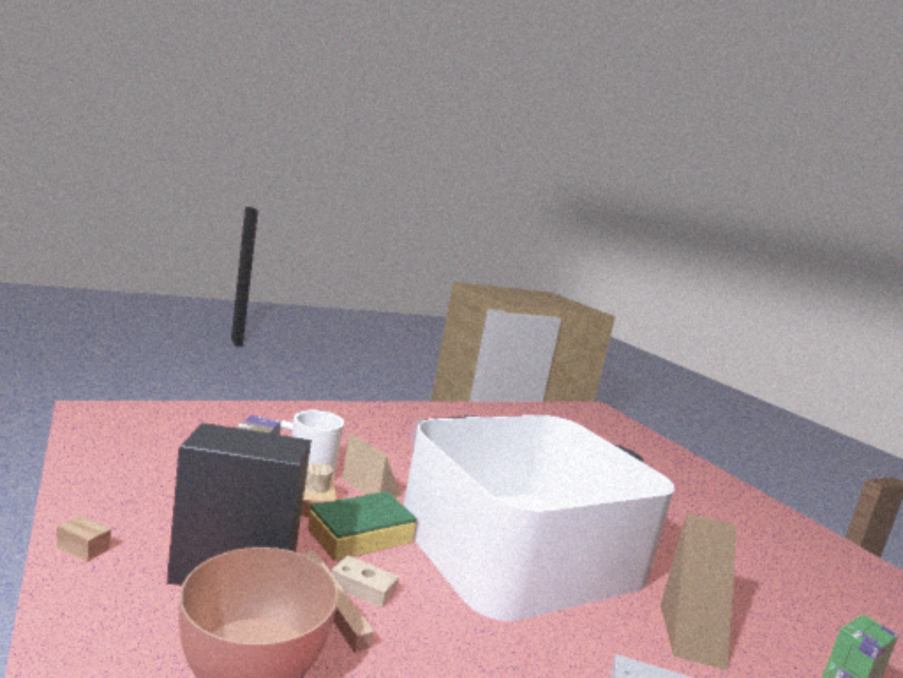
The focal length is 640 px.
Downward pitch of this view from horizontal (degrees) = 13
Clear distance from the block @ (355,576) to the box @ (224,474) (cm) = 4
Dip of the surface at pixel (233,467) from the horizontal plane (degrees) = 90
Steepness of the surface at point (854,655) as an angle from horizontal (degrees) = 90
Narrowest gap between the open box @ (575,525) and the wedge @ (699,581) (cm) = 3
